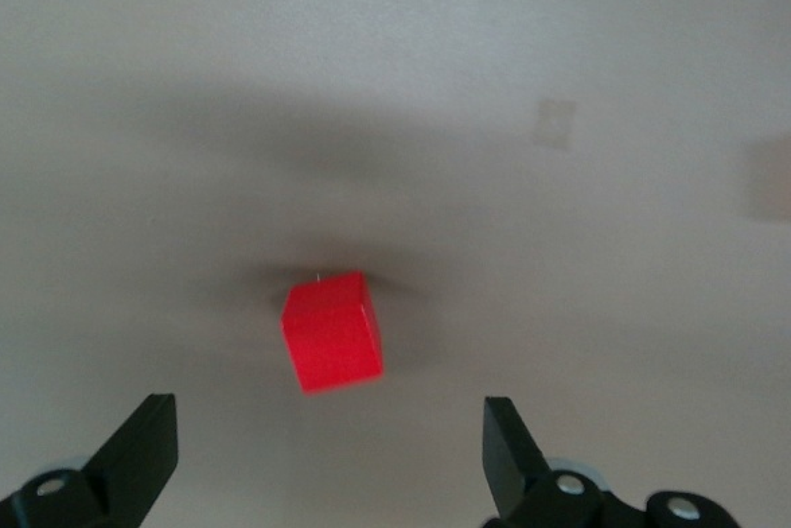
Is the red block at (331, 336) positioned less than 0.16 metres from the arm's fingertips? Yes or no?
Yes.
